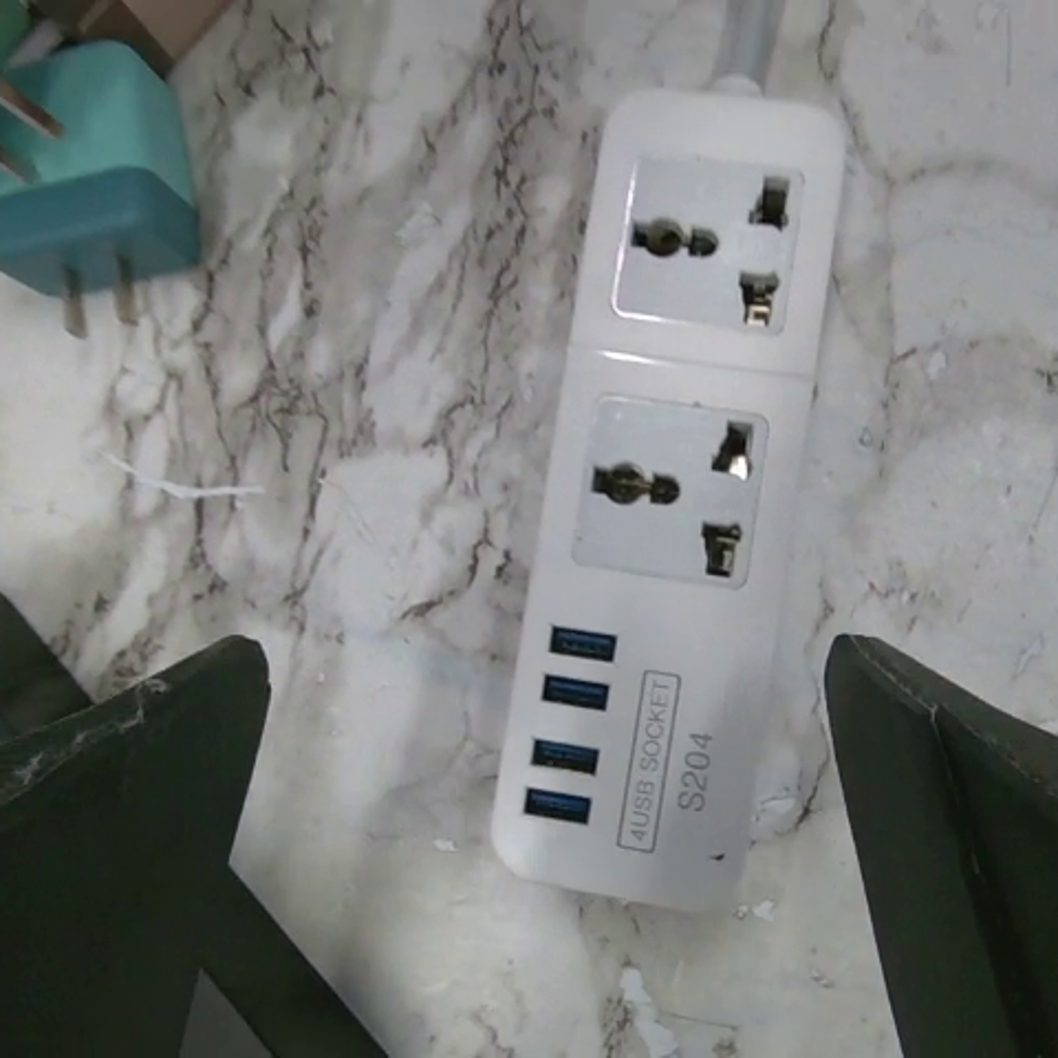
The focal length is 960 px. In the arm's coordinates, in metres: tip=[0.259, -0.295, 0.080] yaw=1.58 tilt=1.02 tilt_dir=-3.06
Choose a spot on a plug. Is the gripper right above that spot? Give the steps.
Plug: at (91, 225)
Spot straight below the gripper: (580, 662)
Offset right in the picture ≈ -0.106 m
Offset up in the picture ≈ 0.094 m
Picture right, in the arm's axes = (cos(yaw), sin(yaw)) = (cos(1.58), sin(1.58)) = (-0.009, 1.000)
Picture up, in the arm's axes = (-sin(yaw), cos(yaw)) = (-1.000, -0.009)
Move = offset right × picture right + offset up × picture up = -0.106 × (-0.009, 1.000) + 0.094 × (-1.000, -0.009) = (-0.093, -0.107) m
Goal = tip + move = (0.259, -0.295) + (-0.093, -0.107) = (0.166, -0.402) m
Length of the move = √((-0.093)² + (-0.107)²) = 0.142 m
Lined up (within 0.02 m)? 0.142 ≥ 0.02, so no
